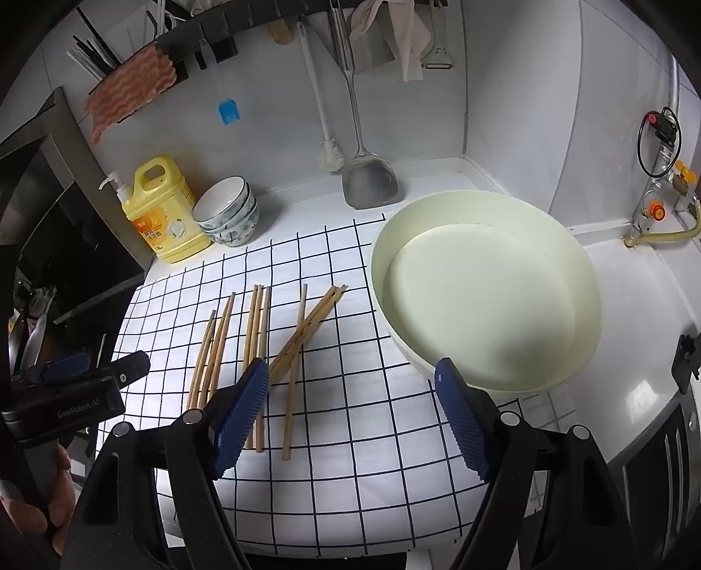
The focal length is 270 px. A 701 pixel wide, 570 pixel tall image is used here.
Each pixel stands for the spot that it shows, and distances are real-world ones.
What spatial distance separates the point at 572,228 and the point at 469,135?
10.94 inches

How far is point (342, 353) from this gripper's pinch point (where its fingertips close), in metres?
0.194

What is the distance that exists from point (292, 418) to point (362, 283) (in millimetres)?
201

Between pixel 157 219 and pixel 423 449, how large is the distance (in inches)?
21.84

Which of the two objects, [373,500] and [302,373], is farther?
[302,373]

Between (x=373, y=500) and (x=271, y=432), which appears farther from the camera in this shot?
(x=271, y=432)

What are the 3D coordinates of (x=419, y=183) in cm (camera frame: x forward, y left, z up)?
(50.4, -13.9, 23.7)

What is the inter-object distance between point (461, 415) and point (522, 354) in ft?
0.751

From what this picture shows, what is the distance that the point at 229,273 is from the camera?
427 mm

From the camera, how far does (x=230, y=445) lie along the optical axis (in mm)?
71

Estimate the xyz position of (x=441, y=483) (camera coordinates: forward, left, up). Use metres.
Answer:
(0.213, -0.090, -0.184)

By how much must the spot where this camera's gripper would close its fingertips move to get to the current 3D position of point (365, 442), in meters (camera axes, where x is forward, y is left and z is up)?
(0.126, -0.013, -0.114)

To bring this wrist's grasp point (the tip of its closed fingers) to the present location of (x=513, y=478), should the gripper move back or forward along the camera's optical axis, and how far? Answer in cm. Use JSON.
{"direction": "back", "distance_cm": 8.1}

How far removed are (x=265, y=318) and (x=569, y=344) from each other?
403 millimetres

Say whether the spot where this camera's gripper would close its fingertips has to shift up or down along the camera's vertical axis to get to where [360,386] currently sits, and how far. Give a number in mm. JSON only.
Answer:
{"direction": "down", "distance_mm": 62}

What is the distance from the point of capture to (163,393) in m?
0.319

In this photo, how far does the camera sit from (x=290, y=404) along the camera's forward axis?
0.291 m

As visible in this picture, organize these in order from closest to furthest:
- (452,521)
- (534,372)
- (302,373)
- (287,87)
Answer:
(452,521), (534,372), (302,373), (287,87)

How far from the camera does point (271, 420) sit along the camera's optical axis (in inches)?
11.14

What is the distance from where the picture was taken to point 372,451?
0.248 metres

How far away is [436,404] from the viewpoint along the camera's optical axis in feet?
0.872

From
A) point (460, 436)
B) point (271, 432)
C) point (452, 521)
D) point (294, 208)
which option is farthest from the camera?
point (294, 208)

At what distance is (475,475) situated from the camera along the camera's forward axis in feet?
0.691

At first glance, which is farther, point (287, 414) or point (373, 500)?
point (287, 414)

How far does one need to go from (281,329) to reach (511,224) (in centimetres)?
37.0

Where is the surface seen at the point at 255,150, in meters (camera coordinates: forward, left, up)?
(0.425, 0.179, 0.278)

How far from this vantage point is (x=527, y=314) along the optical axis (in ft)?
0.921
